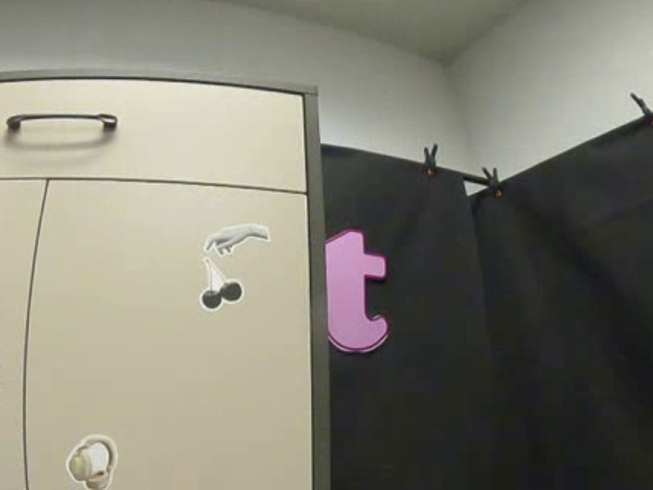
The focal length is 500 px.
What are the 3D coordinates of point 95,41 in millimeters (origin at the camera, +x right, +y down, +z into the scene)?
(-801, -902, 1521)

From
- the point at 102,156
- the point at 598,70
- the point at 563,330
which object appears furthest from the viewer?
the point at 598,70

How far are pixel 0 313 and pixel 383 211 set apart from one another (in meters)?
0.838

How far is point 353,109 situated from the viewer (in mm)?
1794

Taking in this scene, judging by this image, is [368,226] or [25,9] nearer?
[368,226]

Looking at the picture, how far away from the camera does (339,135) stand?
67.14 inches

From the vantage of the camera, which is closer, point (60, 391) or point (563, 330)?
point (60, 391)

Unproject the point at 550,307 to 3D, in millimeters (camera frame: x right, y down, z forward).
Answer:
(510, 137, 1021)

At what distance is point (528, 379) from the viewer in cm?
101.1

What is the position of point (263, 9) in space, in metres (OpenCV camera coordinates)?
(-0.233, -1.173, 1.878)

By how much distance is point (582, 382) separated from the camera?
887mm

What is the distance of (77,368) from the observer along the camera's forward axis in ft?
1.128

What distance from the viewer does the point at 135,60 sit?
1541mm

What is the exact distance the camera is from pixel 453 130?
6.538 ft

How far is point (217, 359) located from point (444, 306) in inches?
28.97

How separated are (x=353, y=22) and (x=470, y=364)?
1.705 meters

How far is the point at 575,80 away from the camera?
1.424 metres

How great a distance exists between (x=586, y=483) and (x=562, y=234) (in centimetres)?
61.2

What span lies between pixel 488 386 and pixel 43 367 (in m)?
0.945

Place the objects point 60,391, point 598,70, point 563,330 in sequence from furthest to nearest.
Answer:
point 598,70
point 563,330
point 60,391

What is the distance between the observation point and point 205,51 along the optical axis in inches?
65.53

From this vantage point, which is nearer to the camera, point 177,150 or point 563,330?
point 177,150

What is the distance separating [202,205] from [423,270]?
2.269 feet
